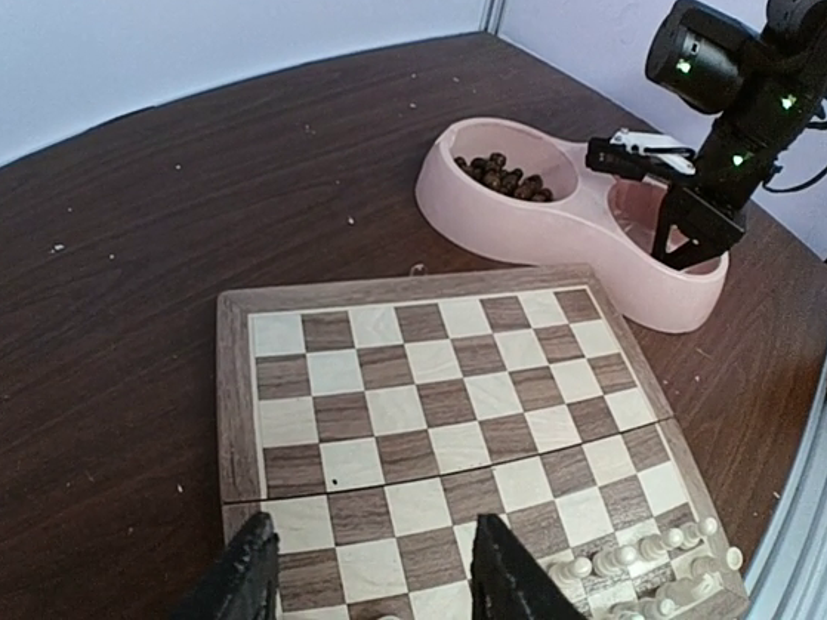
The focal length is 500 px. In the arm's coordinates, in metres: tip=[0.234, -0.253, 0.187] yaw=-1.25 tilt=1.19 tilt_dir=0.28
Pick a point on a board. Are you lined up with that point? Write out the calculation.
Board: at (392, 412)
Where the gripper would land, going straight down: (338, 609)
Error right in the image: about 0.026 m
Error up in the image: about 0.111 m
Image right, in the arm's axes = (cos(yaw), sin(yaw)) = (cos(-1.25), sin(-1.25)) = (0.315, -0.949)
Image up, in the arm's axes = (-sin(yaw), cos(yaw)) = (0.949, 0.315)
Move = error right * image right + error up * image up = 0.026 * (0.315, -0.949) + 0.111 * (0.949, 0.315) = (0.114, 0.010) m
Target = tip + move = (0.234, -0.253) + (0.114, 0.010) = (0.348, -0.243) m
Distance to move = sqrt(0.114^2 + 0.010^2) = 0.114 m
Lined up (within 0.02 m)? 0.114 >= 0.02, so no
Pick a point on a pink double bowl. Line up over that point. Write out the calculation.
Pink double bowl: at (599, 219)
Where the gripper would land, going straight down: (338, 609)
Error right in the image: about 0.197 m
Error up in the image: about 0.273 m
Image right, in the arm's axes = (cos(yaw), sin(yaw)) = (cos(-1.25), sin(-1.25)) = (0.315, -0.949)
Image up, in the arm's axes = (-sin(yaw), cos(yaw)) = (0.949, 0.315)
Move = error right * image right + error up * image up = 0.197 * (0.315, -0.949) + 0.273 * (0.949, 0.315) = (0.321, -0.101) m
Target = tip + move = (0.234, -0.253) + (0.321, -0.101) = (0.555, -0.354) m
Distance to move = sqrt(0.321^2 + (-0.101)^2) = 0.337 m
Lined up before the move (within 0.02 m)? 0.337 >= 0.02, so no
